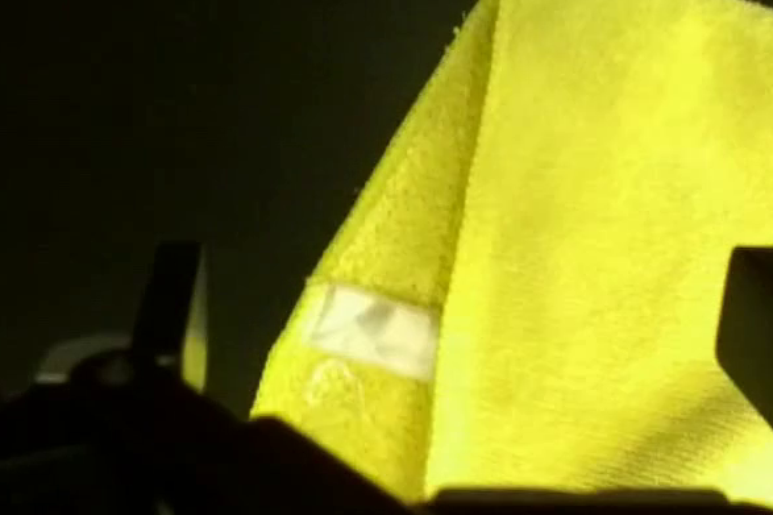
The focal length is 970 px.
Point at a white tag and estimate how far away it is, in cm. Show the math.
Location: (375, 329)
Endpoints: (313, 311), (435, 349)
Apparent size = sqrt((435 - 313)**2 + (349 - 311)**2) = 128 px
Physical size ~ 3.5 cm
Depth = focal length * physical size / apparent size = 970 * 3.5 / 128 = 26.5 cm
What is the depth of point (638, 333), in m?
0.245
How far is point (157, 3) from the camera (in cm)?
29.6
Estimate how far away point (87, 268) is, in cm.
29.4
